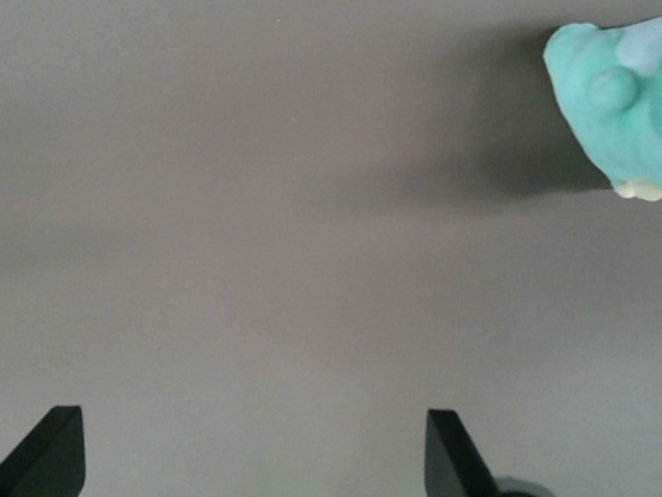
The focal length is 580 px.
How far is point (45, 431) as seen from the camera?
0.133 meters

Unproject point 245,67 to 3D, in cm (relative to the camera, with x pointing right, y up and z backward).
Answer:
(-5.9, 12.7, -39.7)

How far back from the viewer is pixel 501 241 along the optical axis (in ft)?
1.569

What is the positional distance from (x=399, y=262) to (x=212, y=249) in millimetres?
151

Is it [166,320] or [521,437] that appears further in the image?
[521,437]

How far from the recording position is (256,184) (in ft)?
1.441

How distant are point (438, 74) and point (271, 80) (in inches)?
4.65

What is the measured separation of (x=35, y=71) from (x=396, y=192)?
0.904 feet

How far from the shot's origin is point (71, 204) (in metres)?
0.435

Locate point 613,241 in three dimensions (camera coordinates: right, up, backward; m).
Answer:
(0.229, 0.006, -0.486)

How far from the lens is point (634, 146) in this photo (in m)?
0.341

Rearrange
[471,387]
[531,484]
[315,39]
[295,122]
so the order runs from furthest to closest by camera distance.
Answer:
[531,484] → [471,387] → [295,122] → [315,39]

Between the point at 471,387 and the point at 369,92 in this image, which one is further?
the point at 471,387

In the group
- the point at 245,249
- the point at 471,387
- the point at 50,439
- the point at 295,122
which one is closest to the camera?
the point at 50,439

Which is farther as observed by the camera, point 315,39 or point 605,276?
point 605,276

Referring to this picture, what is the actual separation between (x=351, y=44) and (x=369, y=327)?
0.783ft

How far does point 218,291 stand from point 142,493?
25.5 centimetres

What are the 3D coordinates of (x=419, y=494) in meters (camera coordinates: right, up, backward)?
(0.089, -0.250, -0.615)

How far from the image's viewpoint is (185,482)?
1.918 ft

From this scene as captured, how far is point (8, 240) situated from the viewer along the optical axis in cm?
44.6

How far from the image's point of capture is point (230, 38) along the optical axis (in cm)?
38.7

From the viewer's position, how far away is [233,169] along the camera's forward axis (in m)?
0.432

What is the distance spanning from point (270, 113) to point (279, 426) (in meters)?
0.301
